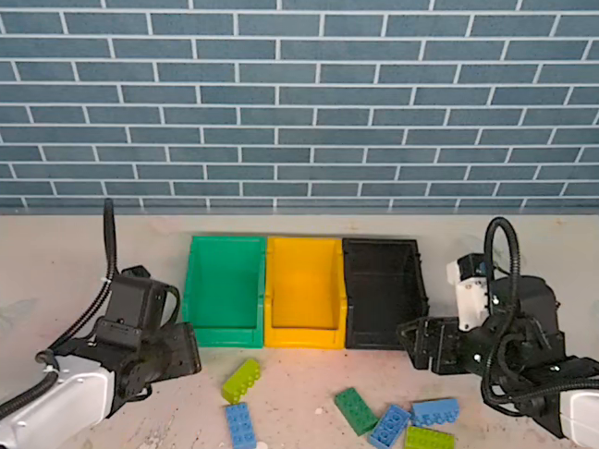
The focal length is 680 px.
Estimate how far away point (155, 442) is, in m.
0.95
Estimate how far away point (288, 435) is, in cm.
96.2
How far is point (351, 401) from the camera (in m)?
0.98
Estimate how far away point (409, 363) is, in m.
0.85
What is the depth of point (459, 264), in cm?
83.8
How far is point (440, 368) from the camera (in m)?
0.81
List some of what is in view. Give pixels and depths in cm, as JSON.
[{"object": "black plastic bin", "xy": [397, 318], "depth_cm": 90.5}, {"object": "yellow plastic bin", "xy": [305, 273], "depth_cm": 112.9}]
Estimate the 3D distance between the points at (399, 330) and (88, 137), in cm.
61.5
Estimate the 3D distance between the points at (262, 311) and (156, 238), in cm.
29.4
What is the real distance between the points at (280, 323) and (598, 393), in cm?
51.8
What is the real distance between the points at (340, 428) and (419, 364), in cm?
18.7
